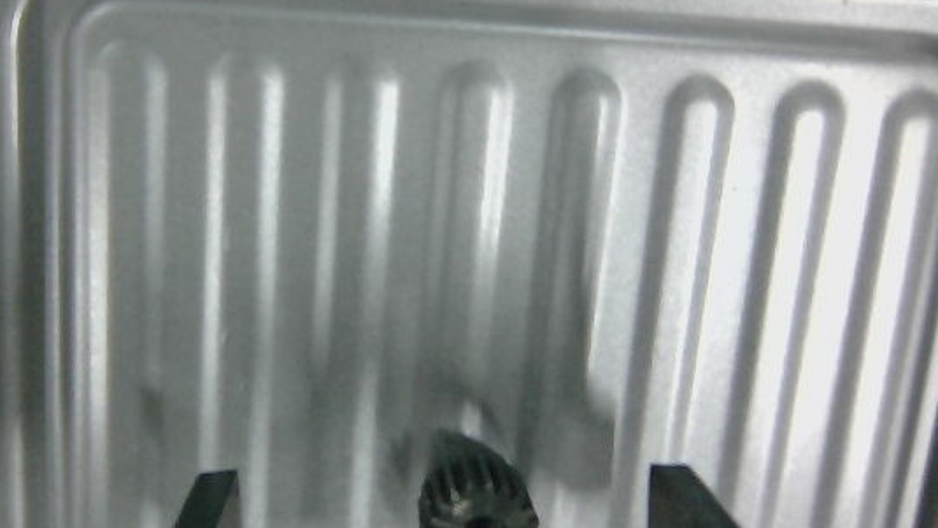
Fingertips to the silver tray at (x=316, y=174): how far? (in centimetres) ~6.9 cm
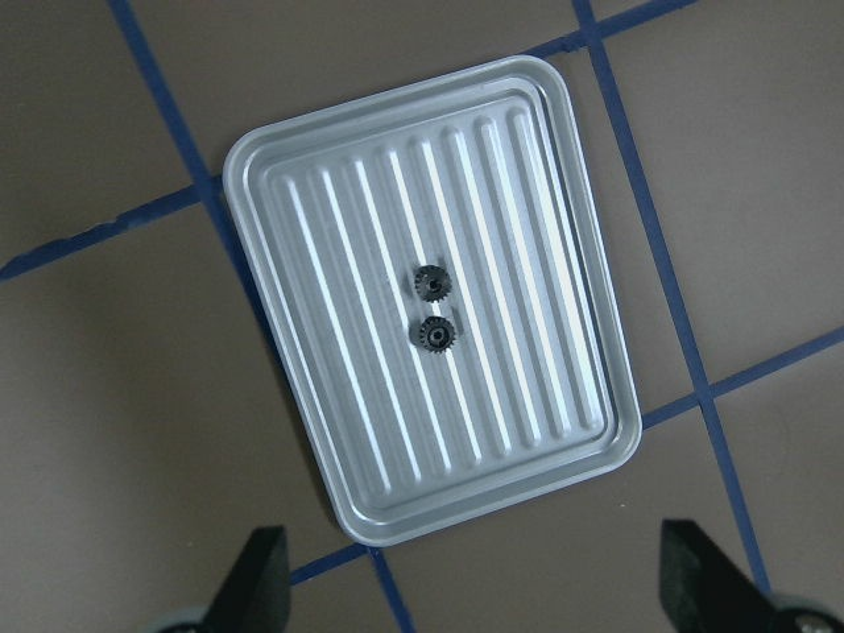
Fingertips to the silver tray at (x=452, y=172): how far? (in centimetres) ~24.3 cm
